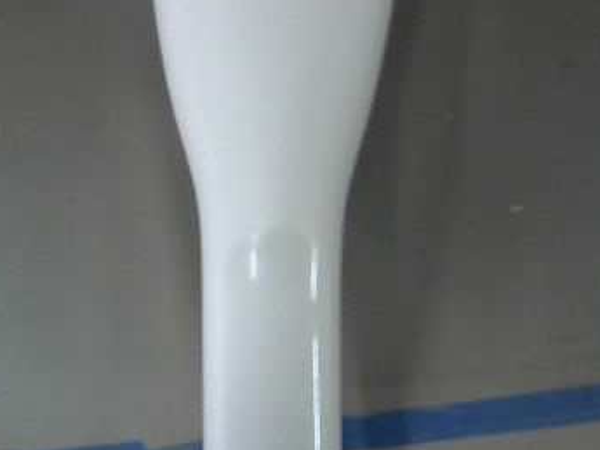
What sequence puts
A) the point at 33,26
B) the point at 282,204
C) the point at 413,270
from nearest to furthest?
the point at 282,204
the point at 33,26
the point at 413,270

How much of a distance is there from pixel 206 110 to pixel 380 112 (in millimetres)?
68

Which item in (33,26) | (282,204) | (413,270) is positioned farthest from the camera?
(413,270)

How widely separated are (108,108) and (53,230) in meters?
0.030

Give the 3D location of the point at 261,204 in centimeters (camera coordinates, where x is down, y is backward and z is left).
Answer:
(-0.3, -12.6, 0.6)

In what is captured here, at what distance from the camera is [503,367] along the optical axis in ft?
0.667

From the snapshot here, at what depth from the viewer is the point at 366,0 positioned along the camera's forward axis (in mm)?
127

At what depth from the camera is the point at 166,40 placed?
0.129 meters

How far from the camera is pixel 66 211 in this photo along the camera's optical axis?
0.178 m

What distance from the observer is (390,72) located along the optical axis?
0.183 m

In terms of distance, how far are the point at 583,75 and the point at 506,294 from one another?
0.053 meters

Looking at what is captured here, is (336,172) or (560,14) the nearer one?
(336,172)

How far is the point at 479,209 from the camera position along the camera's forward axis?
0.194 metres

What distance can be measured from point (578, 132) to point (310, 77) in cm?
9.3

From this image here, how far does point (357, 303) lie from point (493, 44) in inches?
2.57

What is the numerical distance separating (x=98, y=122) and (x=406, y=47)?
6.9 centimetres

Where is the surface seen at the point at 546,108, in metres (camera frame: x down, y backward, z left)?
(-0.026, -0.191, -0.055)

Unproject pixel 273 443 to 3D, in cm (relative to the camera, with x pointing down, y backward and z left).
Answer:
(3.5, -12.8, 0.4)

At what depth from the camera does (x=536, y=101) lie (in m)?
0.190

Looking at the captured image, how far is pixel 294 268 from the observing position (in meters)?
0.127

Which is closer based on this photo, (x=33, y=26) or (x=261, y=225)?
(x=261, y=225)

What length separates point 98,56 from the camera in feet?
0.565

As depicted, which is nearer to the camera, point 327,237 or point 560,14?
point 327,237
